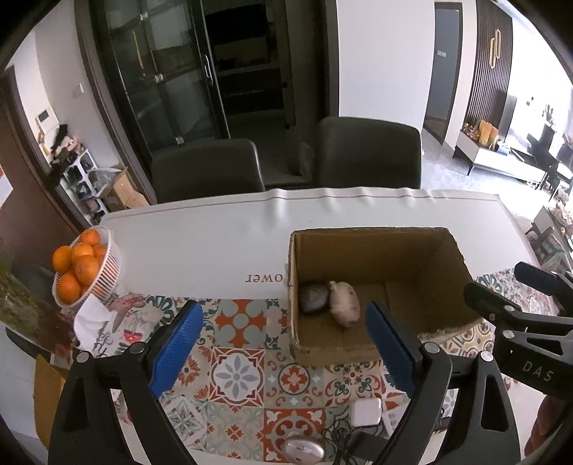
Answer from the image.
In this photo, of pixel (x=167, y=154) and pixel (x=104, y=172), the more distant one is pixel (x=104, y=172).
Going straight from pixel (x=217, y=269) to pixel (x=167, y=154) covers 42.4 centimeters.
Relative to the camera, pixel (x=199, y=214) sits at a depth of 54.9 centimeters.
The distance between the lens and pixel (x=118, y=213) is 60.7 centimeters.
The distance between the camera and pixel (x=303, y=130) comes out to 143.9 centimeters.
The distance between the lens and pixel (x=217, y=269) is 43.8 centimeters.
The distance from pixel (x=104, y=172) to pixel (x=118, y=213) is 109.3 centimeters.
